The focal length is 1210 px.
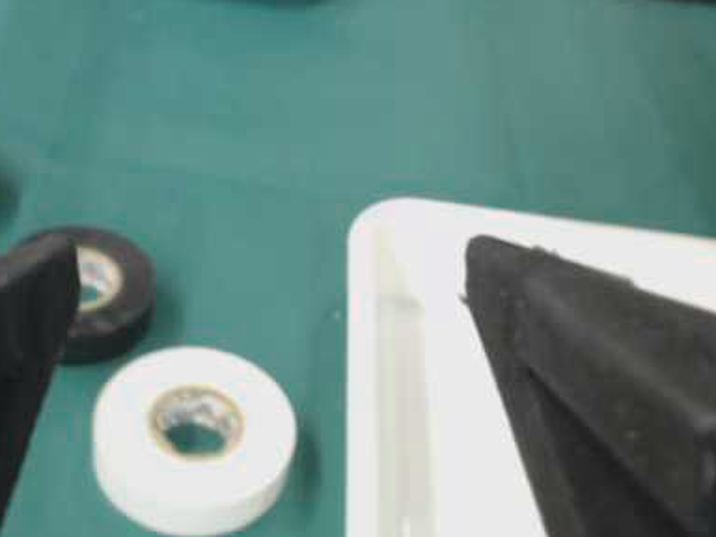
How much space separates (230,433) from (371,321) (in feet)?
0.233

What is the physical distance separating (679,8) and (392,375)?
43.7 cm

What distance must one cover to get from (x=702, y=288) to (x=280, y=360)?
0.657ft

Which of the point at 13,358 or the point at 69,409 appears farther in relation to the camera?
the point at 69,409

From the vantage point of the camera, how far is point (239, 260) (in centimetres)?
55.6

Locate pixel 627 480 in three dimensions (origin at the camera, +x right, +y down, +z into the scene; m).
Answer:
(0.027, 0.021, 0.124)

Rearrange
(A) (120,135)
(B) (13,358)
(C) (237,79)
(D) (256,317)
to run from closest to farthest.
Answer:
(B) (13,358), (D) (256,317), (A) (120,135), (C) (237,79)

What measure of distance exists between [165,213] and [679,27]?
408mm

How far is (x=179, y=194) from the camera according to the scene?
1.910 ft

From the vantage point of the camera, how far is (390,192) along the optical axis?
2.014ft

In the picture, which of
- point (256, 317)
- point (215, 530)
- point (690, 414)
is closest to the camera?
point (690, 414)

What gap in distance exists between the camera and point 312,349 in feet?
1.712

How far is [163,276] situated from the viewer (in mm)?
538

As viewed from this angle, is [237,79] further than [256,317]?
Yes

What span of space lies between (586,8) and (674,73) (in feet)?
0.271

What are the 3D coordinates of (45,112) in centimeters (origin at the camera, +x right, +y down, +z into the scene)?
(-16.0, -8.0, 61.1)

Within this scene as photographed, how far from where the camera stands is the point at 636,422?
0.100m

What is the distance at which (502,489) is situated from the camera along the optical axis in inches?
19.01

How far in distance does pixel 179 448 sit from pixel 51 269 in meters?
0.339

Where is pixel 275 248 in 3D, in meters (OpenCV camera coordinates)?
(-0.039, -0.009, 0.566)

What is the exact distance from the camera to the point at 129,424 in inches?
17.72

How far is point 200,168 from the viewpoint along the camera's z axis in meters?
0.600

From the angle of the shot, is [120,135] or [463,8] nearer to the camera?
[120,135]
